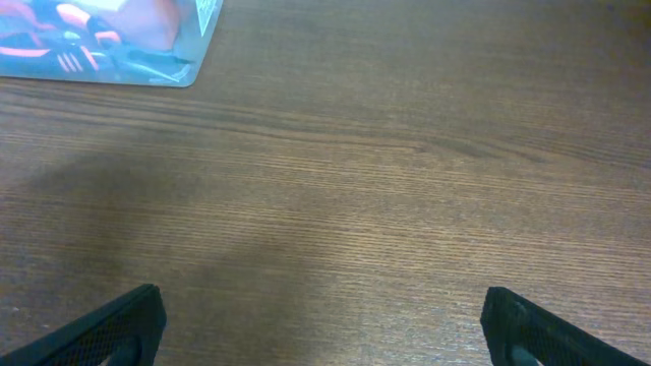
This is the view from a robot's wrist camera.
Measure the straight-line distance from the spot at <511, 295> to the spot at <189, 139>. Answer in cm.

22.5

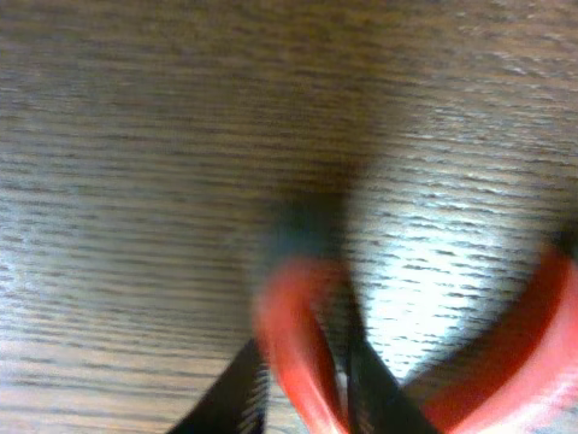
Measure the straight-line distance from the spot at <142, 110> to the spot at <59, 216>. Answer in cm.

3.1

